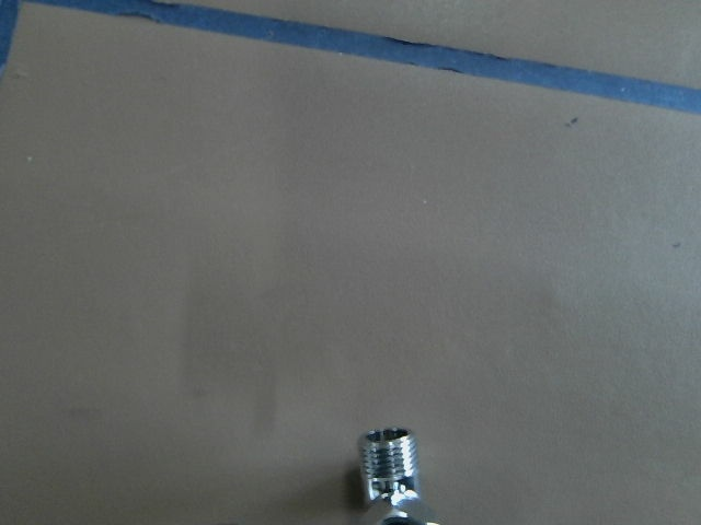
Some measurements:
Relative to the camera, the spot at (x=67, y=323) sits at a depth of 21.0cm.
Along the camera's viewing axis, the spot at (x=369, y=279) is 20.8cm out.
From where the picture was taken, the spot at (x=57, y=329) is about 21.0cm away.
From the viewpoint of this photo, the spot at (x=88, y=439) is 20.7cm away.
